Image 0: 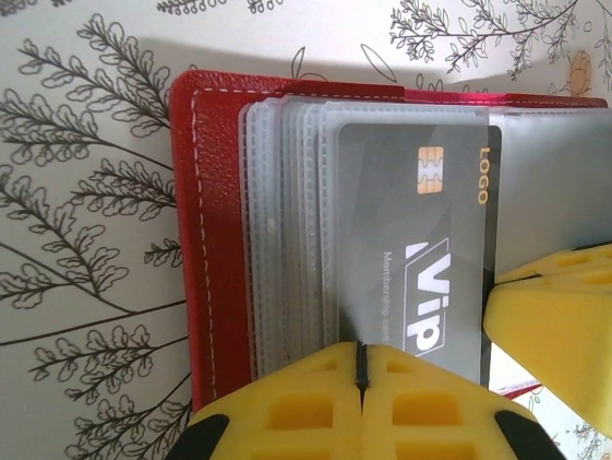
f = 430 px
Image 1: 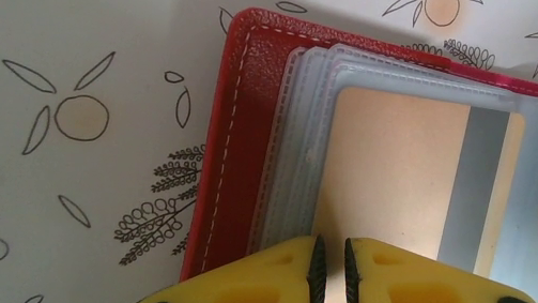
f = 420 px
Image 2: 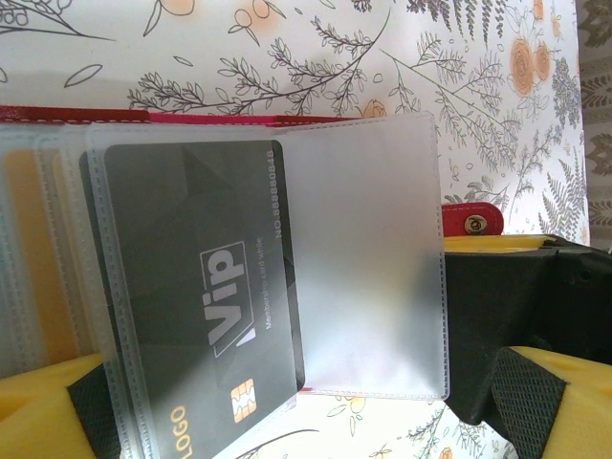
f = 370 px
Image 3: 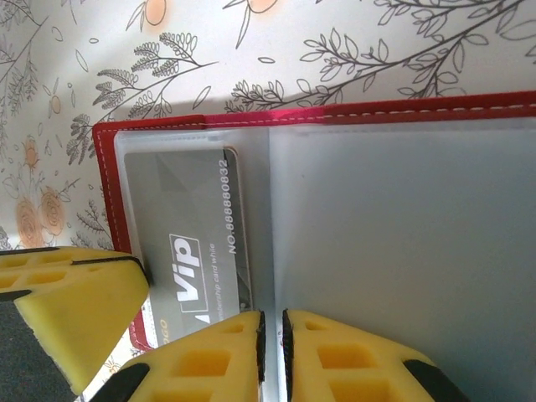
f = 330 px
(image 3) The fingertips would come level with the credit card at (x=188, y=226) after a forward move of 0.8 inches.
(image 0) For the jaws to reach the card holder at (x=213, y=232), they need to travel 1.1 inches left, 1.3 inches up and 0.1 inches forward.
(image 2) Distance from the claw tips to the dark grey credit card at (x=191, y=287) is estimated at 1.4 inches.
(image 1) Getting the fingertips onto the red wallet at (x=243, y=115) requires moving 0.7 inches left, 1.3 inches up and 0.2 inches forward.
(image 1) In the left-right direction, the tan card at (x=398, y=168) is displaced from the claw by 0.6 inches right.
